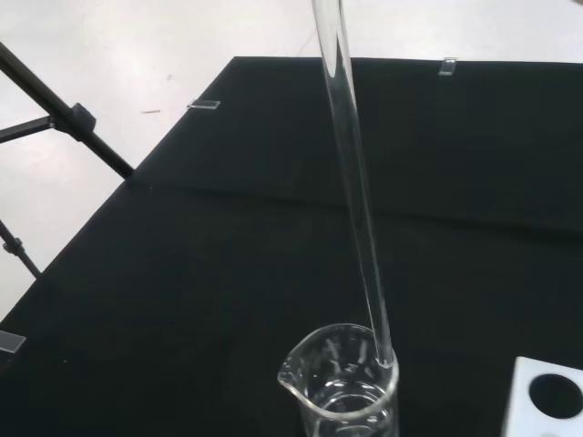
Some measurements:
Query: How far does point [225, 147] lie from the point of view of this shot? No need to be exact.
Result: 29 in from the camera.
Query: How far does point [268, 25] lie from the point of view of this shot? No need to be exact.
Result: 101 in from the camera.
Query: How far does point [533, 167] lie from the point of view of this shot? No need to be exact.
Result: 24 in from the camera.
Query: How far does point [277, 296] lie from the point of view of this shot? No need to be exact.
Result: 21 in from the camera.
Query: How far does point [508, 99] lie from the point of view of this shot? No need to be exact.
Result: 28 in from the camera.
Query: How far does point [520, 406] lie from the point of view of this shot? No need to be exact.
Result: 13 in from the camera.
